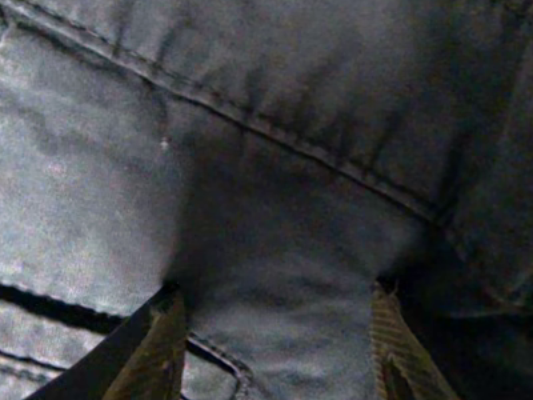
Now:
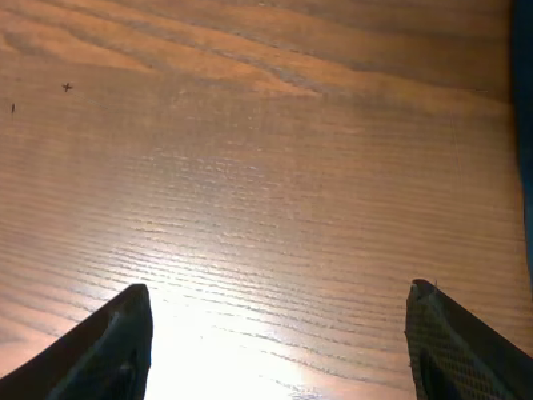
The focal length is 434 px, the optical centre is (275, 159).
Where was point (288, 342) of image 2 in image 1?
out of view
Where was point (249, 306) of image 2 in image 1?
out of view
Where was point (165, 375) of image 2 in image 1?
out of view
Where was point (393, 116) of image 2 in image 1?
out of view
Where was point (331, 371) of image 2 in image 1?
out of view
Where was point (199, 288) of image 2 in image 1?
out of view
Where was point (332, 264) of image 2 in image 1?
out of view
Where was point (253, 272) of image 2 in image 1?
out of view
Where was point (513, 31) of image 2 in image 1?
out of view
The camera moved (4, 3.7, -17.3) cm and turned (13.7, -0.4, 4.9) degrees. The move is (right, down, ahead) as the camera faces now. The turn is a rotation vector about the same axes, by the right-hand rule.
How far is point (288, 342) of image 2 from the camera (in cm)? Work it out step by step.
Match in image 1: out of view, so can't triangulate
Depth ≈ 26.2 cm
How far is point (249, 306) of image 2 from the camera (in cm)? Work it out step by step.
Match in image 1: out of view, so can't triangulate
Depth ≈ 26.4 cm
